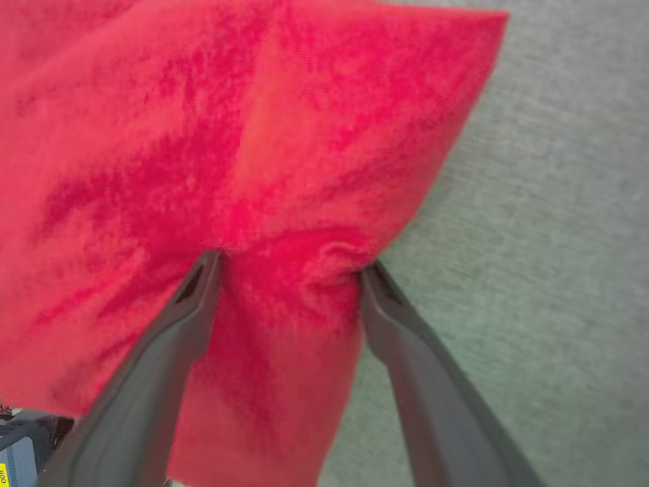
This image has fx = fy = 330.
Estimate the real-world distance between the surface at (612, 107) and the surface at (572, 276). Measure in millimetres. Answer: 47 millimetres
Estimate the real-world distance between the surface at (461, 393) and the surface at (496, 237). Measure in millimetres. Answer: 51 millimetres
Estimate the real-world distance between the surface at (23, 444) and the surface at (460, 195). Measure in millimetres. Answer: 491 millimetres
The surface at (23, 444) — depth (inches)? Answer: 12.5 inches
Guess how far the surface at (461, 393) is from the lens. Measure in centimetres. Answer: 6.6 centimetres
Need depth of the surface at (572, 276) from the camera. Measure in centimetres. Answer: 9.9 centimetres
